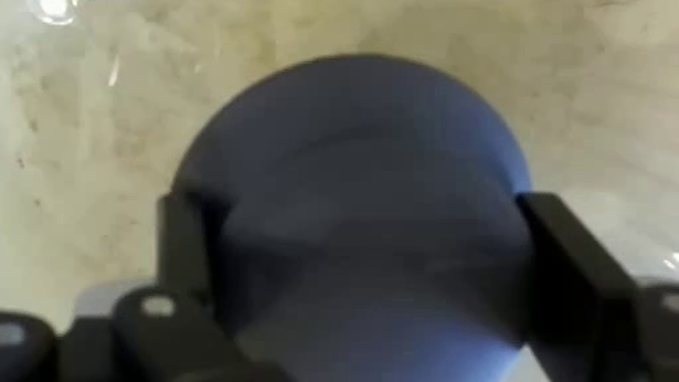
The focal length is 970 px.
1. Is the camera closer to the surface at [671, 73] than to the surface at [354, 85]? Write 1 for yes and 0 for no.
0
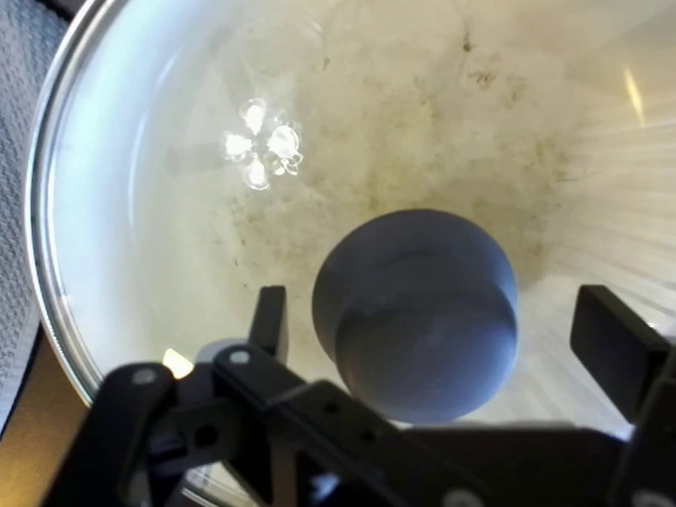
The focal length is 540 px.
2. Is the camera closer to the surface at [264, 376] than to the lid at pixel [387, 137]? Write 1 for yes and 0 for no.
1
